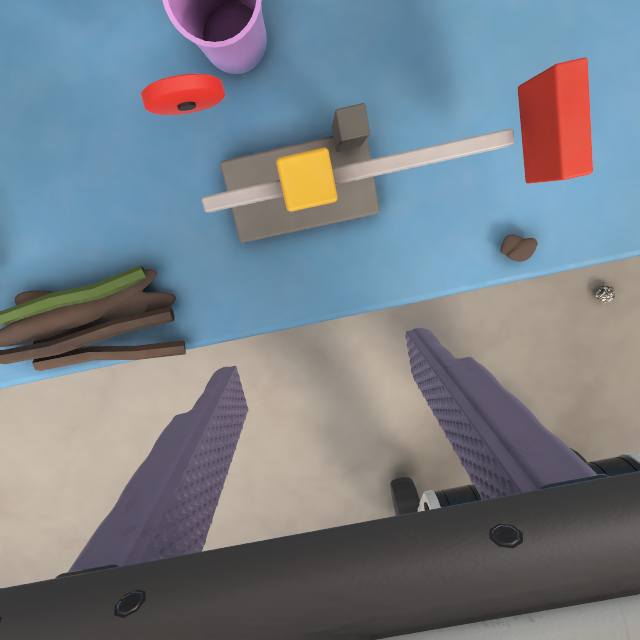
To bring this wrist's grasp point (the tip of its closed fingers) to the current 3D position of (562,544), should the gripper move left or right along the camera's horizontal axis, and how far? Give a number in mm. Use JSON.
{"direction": "right", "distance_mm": 32}

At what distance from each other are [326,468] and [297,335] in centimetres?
37.0

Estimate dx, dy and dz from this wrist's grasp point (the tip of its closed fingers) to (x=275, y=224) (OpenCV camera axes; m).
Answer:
(-0.058, -0.143, 0.332)

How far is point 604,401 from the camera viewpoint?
43.09 inches

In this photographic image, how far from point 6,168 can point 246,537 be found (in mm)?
1032

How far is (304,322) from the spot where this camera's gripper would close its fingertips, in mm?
394

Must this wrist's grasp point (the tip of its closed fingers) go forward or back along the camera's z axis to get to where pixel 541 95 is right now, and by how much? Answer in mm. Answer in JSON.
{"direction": "forward", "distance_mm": 203}

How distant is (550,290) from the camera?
3.346 ft

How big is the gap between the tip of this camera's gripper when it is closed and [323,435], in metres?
0.942

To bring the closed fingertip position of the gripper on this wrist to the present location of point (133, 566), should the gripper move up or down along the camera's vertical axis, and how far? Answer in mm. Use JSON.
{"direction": "down", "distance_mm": 18}

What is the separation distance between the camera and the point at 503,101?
529 mm

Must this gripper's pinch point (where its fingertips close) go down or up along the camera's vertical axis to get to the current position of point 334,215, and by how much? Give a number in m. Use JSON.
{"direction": "up", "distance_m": 0.154}

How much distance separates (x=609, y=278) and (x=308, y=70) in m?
0.874

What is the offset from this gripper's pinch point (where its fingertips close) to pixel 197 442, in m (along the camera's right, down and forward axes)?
(-0.042, 0.015, -0.068)

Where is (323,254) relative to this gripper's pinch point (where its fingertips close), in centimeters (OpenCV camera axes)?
(0.2, -11.1, 36.7)

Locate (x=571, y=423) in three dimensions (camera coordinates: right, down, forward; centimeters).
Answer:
(64.3, 26.5, 110.9)

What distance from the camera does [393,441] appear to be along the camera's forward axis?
1116 mm

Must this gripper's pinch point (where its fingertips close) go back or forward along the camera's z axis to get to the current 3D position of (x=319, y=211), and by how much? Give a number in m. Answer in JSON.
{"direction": "forward", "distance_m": 0.329}

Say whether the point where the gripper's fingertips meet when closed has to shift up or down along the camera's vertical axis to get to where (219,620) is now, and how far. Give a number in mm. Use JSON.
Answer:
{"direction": "down", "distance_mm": 18}

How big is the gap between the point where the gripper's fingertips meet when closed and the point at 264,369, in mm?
871
